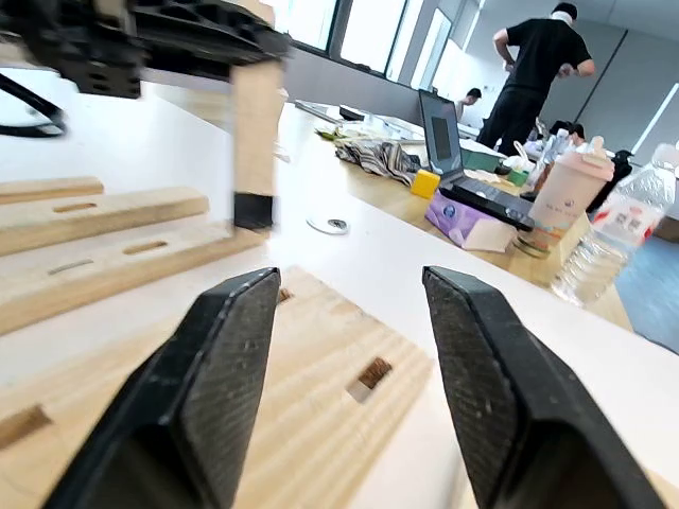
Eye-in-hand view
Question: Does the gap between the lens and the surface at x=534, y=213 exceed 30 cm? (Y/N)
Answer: Y

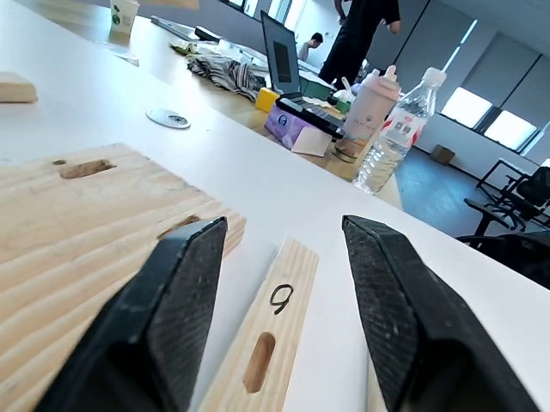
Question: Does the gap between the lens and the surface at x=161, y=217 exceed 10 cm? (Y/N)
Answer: Y

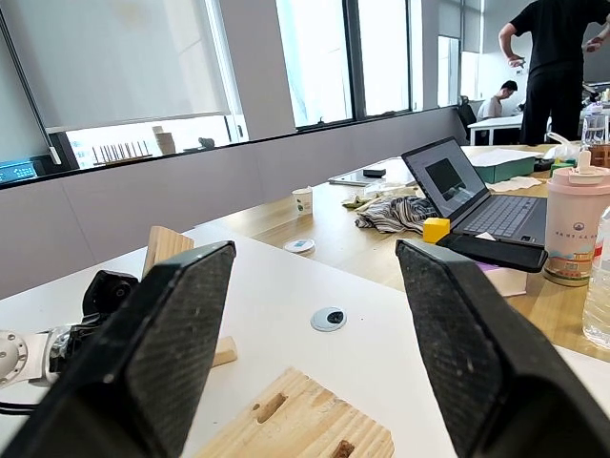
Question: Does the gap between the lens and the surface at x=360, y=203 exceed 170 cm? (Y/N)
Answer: N

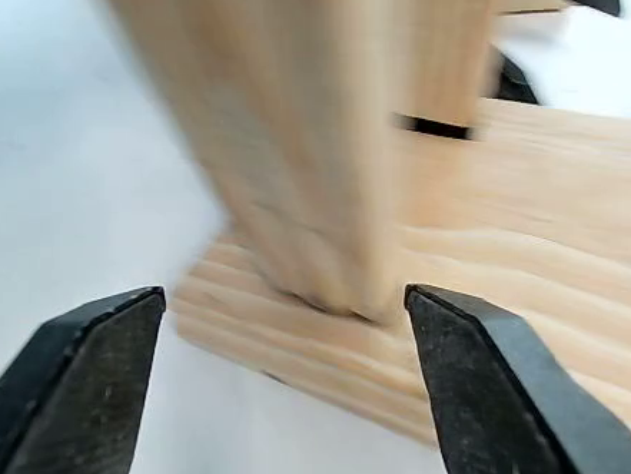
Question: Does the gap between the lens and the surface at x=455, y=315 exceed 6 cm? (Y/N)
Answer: Y

